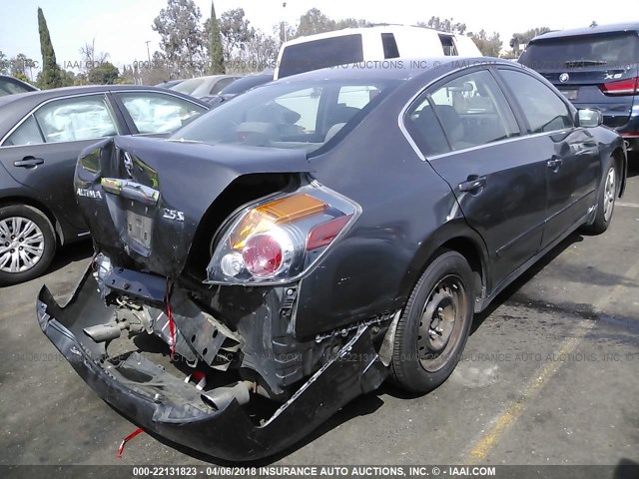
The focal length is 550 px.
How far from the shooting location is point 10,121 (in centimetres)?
475

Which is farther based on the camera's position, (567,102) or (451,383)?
(567,102)

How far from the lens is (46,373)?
130 inches

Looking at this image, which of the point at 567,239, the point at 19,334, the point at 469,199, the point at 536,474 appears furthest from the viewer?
the point at 567,239

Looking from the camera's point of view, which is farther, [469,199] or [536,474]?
[469,199]

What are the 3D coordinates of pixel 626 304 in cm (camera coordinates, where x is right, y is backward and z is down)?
(213, -379, 45)

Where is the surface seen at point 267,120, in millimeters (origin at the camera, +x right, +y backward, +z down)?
(-291, -3035, -662)

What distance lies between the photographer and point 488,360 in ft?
10.4

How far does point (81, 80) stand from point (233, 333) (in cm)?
3676

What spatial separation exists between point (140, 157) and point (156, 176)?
0.16 meters

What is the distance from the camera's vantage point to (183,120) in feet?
19.1

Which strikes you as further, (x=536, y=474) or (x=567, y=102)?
(x=567, y=102)

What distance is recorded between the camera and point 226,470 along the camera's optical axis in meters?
2.42

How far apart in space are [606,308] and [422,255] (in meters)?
1.99

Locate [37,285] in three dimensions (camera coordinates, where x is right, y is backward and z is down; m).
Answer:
(-2.44, -4.73, 0.40)

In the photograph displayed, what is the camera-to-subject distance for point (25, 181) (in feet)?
15.3

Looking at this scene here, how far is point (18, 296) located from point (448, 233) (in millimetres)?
3659

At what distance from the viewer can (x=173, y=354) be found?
8.35 feet

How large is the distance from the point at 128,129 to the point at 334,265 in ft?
12.7

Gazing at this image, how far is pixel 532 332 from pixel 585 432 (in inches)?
39.0

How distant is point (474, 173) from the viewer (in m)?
2.89

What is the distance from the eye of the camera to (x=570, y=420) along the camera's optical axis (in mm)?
2607

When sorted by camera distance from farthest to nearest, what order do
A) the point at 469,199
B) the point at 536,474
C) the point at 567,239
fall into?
the point at 567,239, the point at 469,199, the point at 536,474
